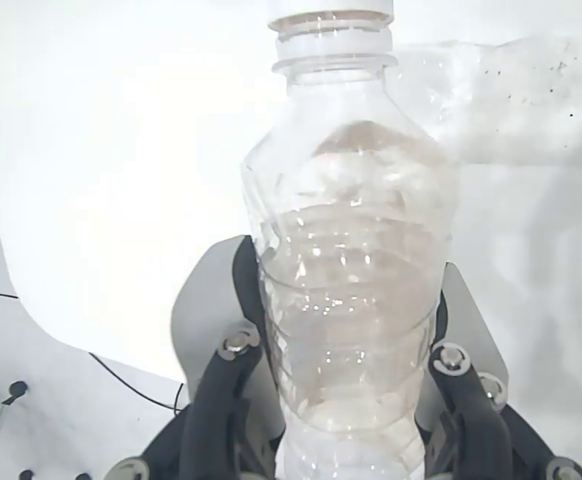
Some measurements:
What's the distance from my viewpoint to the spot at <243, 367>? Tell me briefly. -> Around 0.084 meters.
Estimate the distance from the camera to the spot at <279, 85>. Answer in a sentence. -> It's 0.168 meters away.
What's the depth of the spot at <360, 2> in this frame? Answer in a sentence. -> That's 0.085 meters.
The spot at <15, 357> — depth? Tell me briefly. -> Estimated at 1.501 meters.
